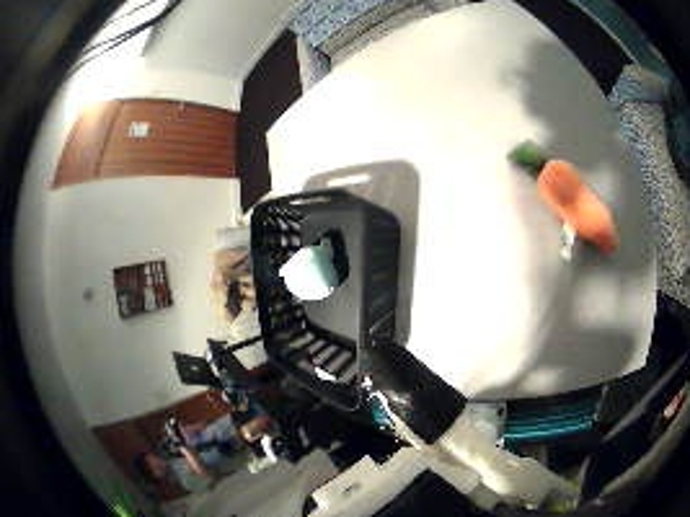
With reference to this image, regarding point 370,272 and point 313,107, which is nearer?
point 370,272

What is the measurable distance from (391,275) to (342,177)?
0.772 ft

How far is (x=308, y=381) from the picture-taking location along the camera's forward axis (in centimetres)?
35.8

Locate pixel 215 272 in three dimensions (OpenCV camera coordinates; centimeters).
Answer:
(-71.5, 7.5, 97.6)

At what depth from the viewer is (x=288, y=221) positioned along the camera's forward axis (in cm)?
46.4

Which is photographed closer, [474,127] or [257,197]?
[474,127]

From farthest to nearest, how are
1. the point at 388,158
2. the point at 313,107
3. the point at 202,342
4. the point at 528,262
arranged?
the point at 202,342 → the point at 313,107 → the point at 388,158 → the point at 528,262

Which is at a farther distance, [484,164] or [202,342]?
[202,342]

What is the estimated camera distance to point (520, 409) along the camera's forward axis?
22.7 centimetres

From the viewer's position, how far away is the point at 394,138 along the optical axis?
1.039 ft

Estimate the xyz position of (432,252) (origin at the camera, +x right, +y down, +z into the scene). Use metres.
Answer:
(0.144, -0.011, 0.300)

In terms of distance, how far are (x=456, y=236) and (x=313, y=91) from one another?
526mm

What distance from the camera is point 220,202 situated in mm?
2432

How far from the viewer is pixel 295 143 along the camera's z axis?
0.491 meters

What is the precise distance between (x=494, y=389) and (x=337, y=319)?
0.363 meters

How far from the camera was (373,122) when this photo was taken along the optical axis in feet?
1.111

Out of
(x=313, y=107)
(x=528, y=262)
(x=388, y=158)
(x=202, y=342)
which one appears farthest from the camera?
(x=202, y=342)

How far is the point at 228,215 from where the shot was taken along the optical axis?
2.503 m

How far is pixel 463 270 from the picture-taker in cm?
27.0

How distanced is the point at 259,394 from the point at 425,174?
114.3cm

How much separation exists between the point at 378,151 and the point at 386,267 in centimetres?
22.4

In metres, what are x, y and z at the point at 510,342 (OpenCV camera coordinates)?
(0.258, 0.135, 0.225)

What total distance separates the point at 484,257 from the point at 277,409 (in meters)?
1.011
